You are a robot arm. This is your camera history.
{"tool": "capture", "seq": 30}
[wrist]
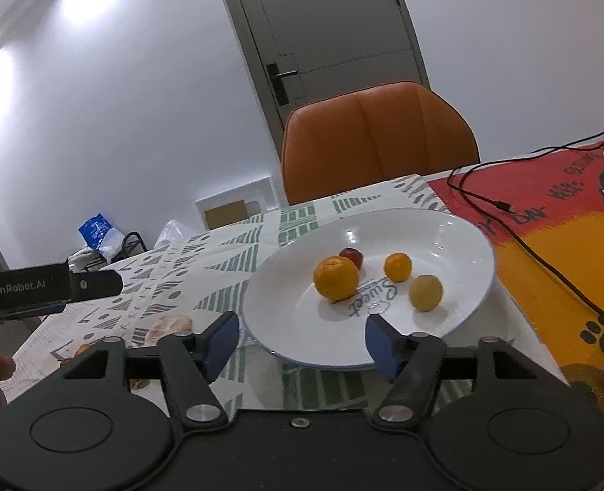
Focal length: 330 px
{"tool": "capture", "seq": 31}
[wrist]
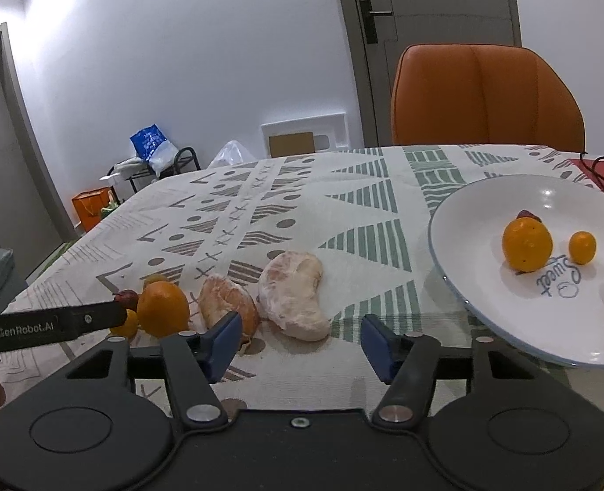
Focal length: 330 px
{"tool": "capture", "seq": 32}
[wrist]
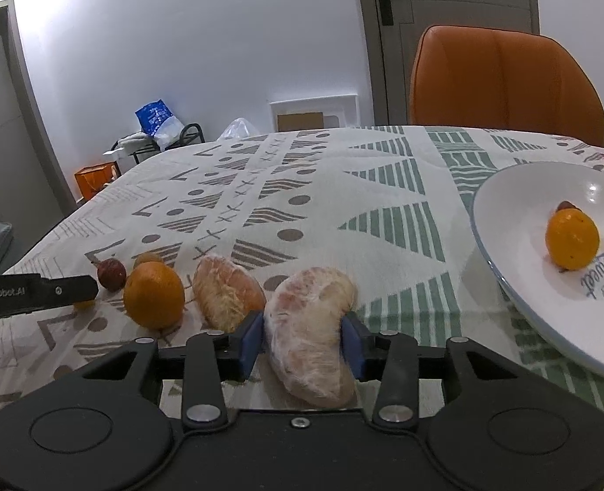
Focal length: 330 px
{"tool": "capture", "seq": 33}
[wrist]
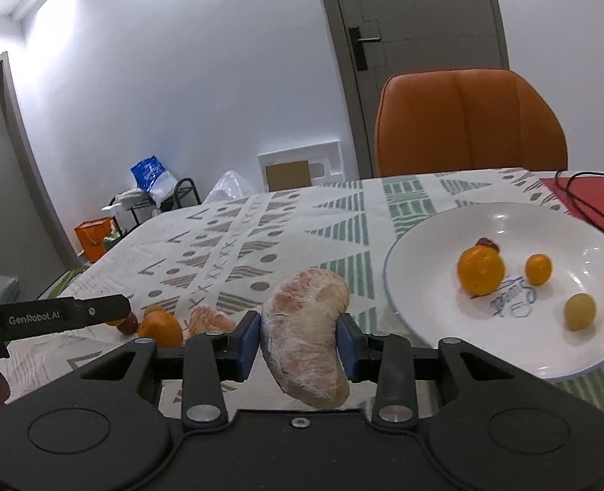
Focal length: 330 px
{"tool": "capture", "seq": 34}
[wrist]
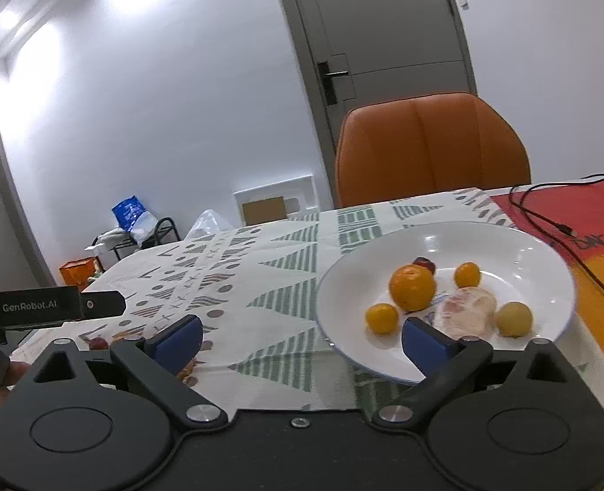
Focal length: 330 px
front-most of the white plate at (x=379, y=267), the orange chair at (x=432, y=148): The white plate
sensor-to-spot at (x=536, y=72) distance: 80.9 centimetres
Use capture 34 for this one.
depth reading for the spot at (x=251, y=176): 179.0 centimetres
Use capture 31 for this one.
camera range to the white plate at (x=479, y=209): 23.8 centimetres
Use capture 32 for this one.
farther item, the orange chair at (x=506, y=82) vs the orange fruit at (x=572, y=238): The orange chair
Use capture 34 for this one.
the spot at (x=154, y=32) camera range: 148.0 centimetres
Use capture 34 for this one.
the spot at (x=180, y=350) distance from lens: 10.7 centimetres
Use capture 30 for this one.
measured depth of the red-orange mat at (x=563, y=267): 22.0 centimetres
